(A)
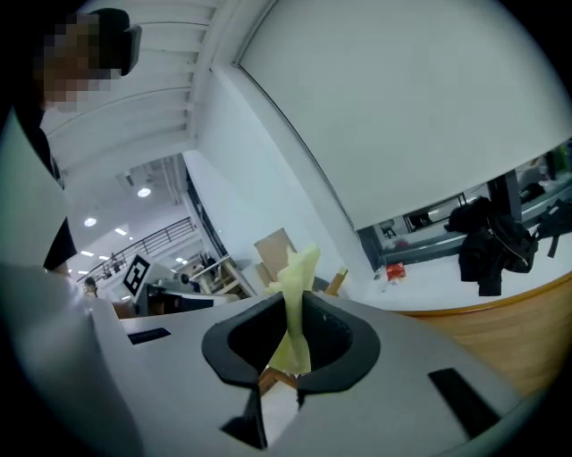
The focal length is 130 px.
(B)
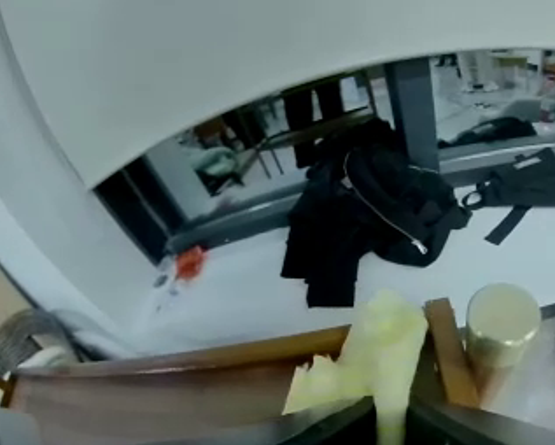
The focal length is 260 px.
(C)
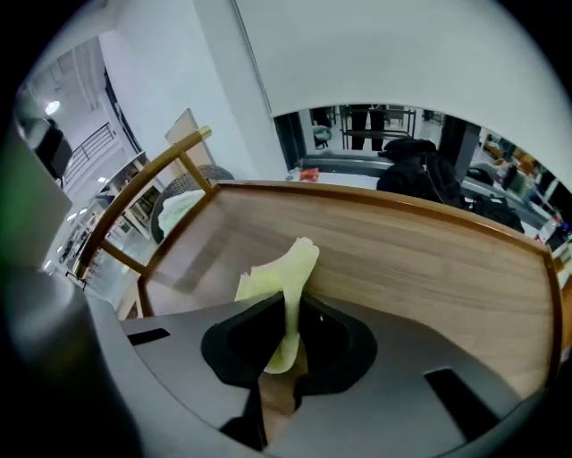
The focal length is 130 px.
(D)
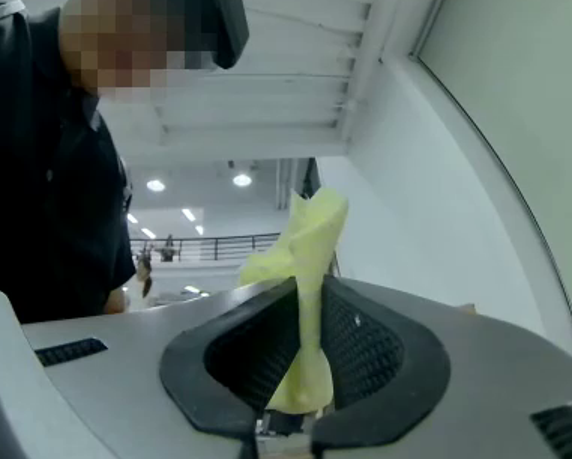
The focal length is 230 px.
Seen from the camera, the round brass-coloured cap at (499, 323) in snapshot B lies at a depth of 0.06m.
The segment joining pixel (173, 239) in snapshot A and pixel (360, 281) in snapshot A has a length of 7.61m.
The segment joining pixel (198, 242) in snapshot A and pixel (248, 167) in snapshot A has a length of 6.77m.
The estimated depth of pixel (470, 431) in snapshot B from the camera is 0.05m.
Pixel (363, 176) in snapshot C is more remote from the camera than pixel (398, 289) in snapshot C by 0.57m.
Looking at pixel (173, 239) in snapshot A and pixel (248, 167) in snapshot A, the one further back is pixel (173, 239) in snapshot A.
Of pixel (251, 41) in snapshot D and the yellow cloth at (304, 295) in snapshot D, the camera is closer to the yellow cloth at (304, 295) in snapshot D.
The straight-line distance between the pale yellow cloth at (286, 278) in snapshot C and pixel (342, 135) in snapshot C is 1.57m.
